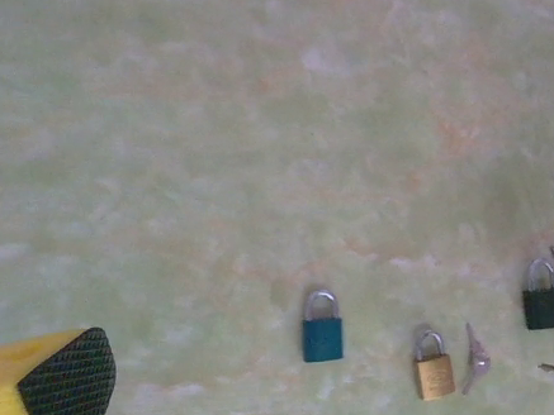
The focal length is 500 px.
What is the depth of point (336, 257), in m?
0.324
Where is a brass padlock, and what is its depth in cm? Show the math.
Position in the image: (436, 378)
Opposite edges: (427, 330), (438, 398)
Apparent size = sqrt((438 - 427)**2 + (398 - 330)**2) = 69 px
Real size ~ 4.3 cm
Depth = focal length * real size / apparent size = 500 * 4.3 / 69 = 31.2 cm
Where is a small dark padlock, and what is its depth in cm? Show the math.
Position in the image: (320, 332)
Opposite edges: (323, 290), (323, 361)
Apparent size = 361 - 290 = 71 px
Real size ~ 4.2 cm
Depth = focal length * real size / apparent size = 500 * 4.2 / 71 = 29.6 cm
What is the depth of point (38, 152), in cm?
27.3
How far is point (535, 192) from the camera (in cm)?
39.2
